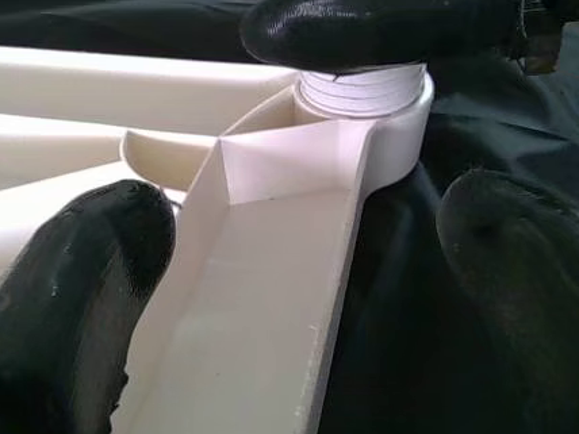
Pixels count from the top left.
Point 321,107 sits 9 inches from the camera.
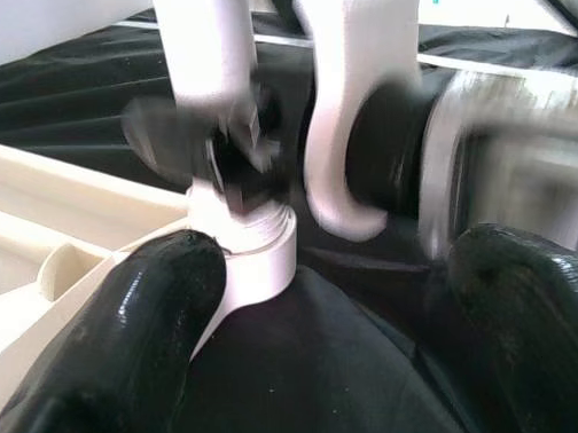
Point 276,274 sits 10 inches from the camera.
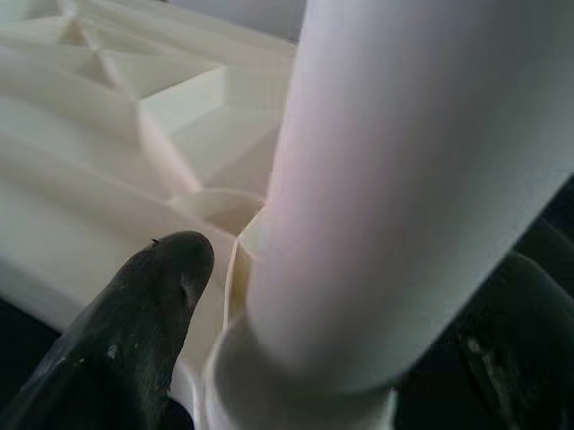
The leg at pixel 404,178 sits 2 inches from the camera.
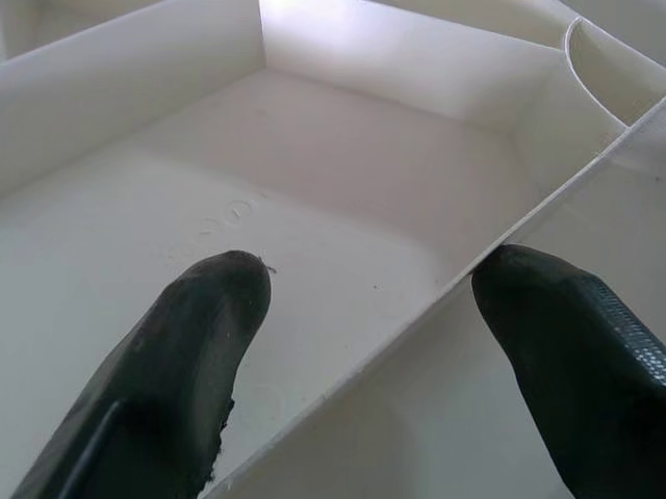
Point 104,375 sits 2 inches from the camera.
